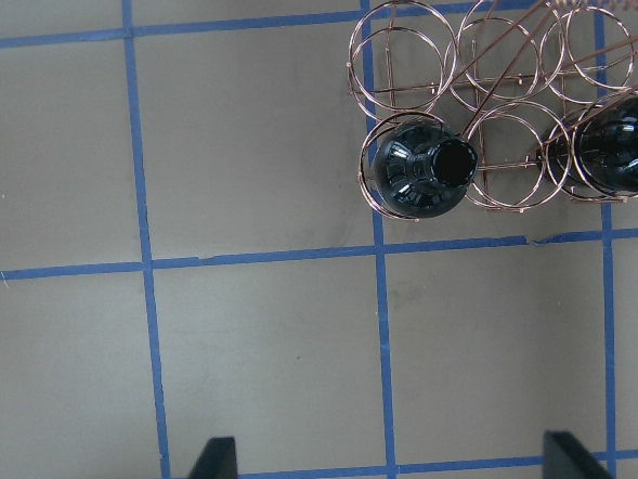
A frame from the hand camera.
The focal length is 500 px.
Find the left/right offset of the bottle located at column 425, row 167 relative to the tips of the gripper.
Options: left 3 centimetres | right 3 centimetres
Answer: right 3 centimetres
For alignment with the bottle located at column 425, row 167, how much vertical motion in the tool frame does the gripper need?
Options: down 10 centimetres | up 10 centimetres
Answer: up 10 centimetres
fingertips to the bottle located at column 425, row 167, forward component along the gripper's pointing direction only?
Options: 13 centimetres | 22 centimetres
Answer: 13 centimetres
